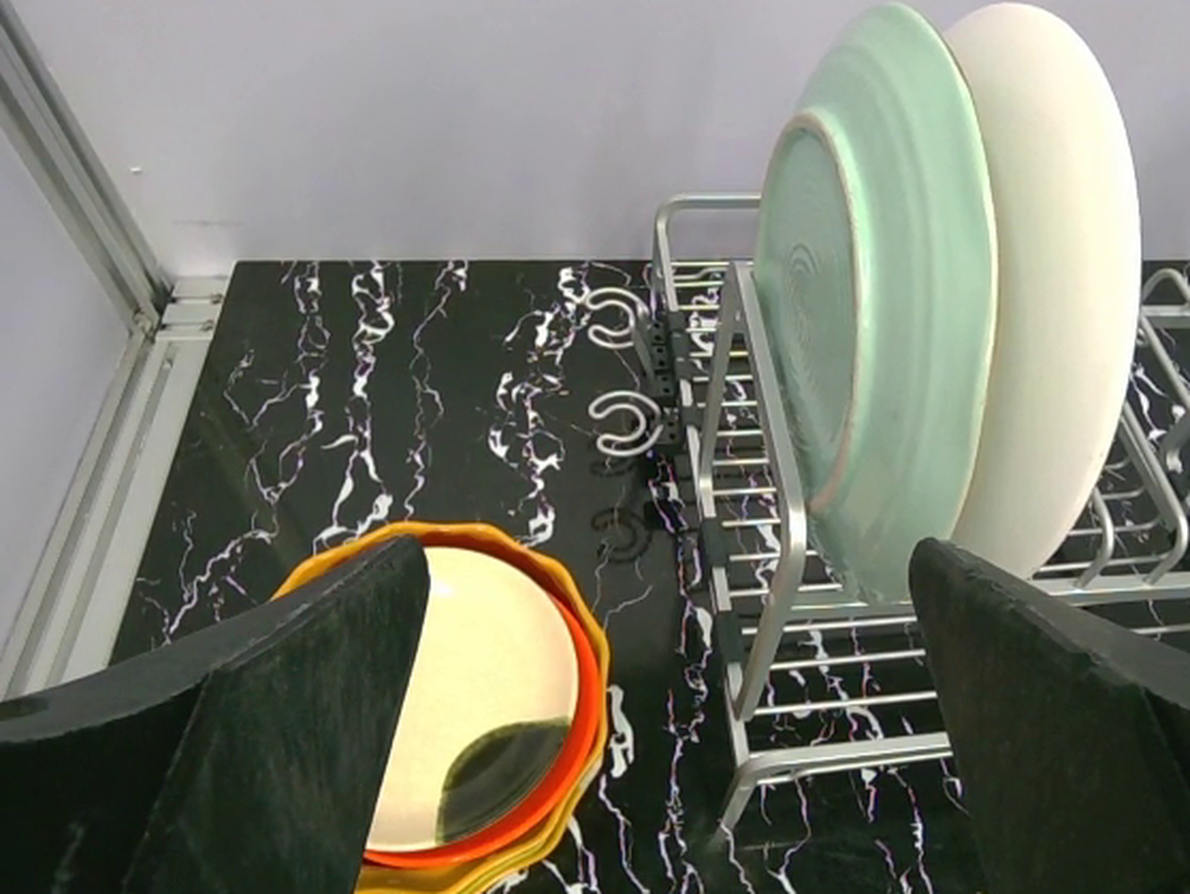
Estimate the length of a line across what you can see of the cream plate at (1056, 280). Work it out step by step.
True size ~ 15.1 cm
Opposite edges: (1040, 9), (1050, 555)
Size in pixels = sqrt((1050 - 1040)**2 + (555 - 9)**2) = 546 px
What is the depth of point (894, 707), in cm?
49.3
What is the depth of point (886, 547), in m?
0.248
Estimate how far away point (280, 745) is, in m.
0.094
